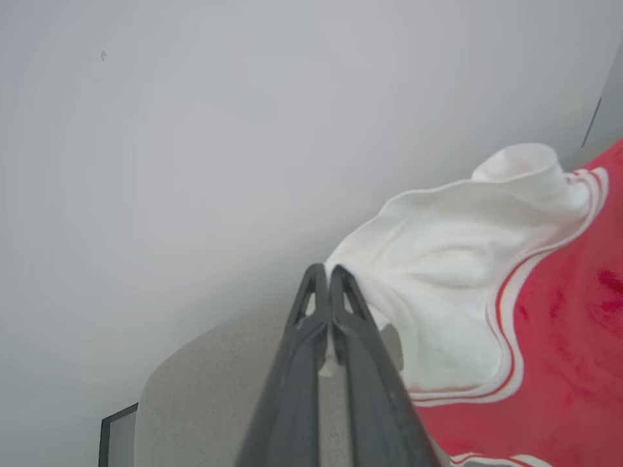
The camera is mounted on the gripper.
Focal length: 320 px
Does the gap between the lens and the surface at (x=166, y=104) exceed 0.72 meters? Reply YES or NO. NO.
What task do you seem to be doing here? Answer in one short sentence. I seem to be picking up or handling a piece of fabric.
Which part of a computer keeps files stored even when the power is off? The storage drive, such as an SSD.
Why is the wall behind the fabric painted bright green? It isn't green; it's pale grey.
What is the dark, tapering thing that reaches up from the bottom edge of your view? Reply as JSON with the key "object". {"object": "gripper"}
